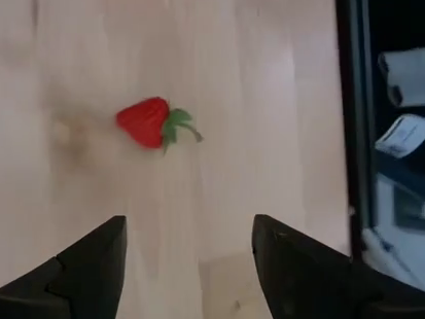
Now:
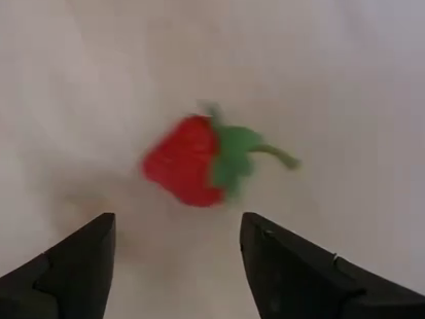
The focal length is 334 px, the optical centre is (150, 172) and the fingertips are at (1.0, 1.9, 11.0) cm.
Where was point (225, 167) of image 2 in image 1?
[168, 127]
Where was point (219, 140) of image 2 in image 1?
[169, 115]
